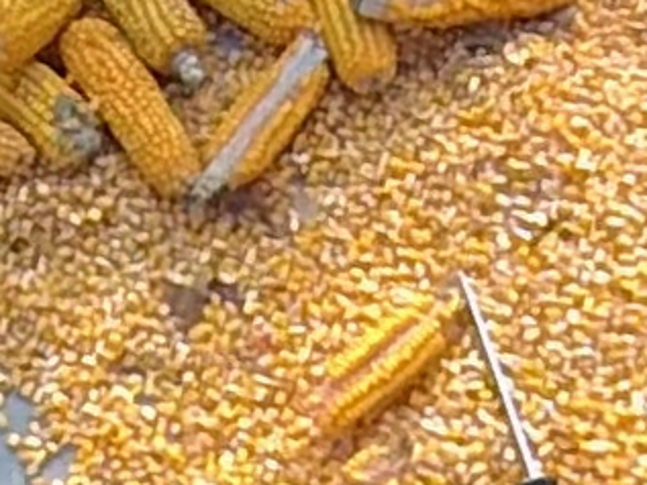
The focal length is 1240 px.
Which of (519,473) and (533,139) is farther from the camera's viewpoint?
(533,139)

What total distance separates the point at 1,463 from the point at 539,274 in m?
0.37

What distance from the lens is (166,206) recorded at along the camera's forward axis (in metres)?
0.86

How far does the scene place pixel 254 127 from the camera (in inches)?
33.41

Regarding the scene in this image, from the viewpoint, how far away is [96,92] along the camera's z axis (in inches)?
33.80

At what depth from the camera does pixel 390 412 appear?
800 mm

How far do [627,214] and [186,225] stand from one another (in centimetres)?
29.5

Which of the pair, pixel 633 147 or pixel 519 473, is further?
pixel 633 147

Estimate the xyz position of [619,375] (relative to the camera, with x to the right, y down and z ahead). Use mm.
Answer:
(182, 82, 777)

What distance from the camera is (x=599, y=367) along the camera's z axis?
77.9cm

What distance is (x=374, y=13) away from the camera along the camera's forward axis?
2.830 feet

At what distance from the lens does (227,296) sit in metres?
0.84

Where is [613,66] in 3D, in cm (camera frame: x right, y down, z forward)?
(20.5, -12.5, 88.8)

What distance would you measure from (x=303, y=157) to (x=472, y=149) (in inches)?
4.66

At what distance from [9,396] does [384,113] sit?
0.33m

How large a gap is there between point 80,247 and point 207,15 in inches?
8.05

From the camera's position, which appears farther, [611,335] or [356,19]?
[356,19]

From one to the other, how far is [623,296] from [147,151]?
329 mm

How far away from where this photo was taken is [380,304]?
2.735ft

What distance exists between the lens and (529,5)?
89.4cm

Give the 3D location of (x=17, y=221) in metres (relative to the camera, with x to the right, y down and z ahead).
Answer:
(-0.211, -0.015, 0.843)
